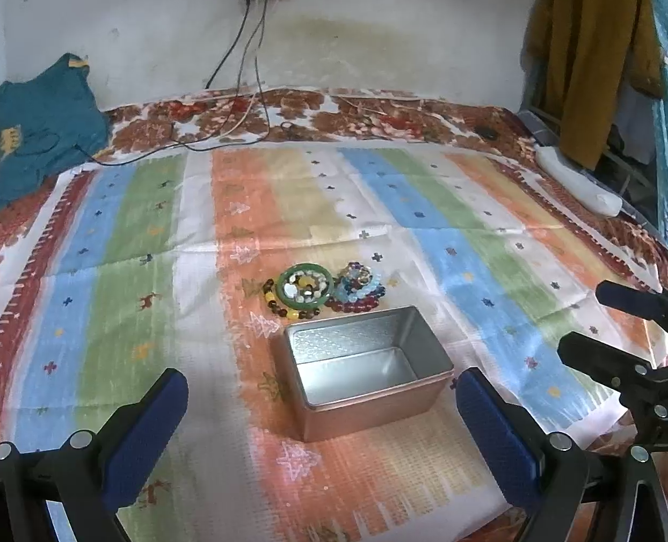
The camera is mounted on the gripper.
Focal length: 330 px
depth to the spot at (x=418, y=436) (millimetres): 287
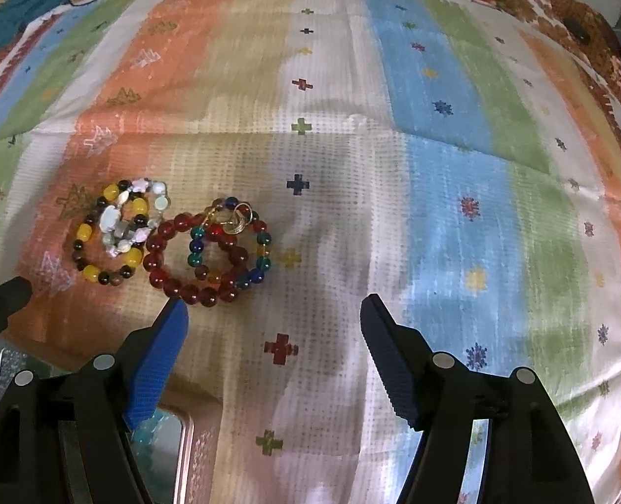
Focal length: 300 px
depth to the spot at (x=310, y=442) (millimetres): 153
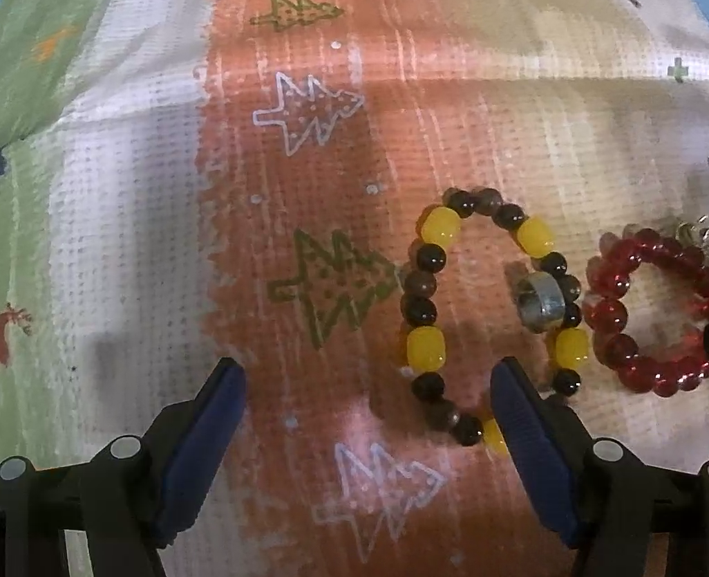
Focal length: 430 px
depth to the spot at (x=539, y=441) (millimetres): 82
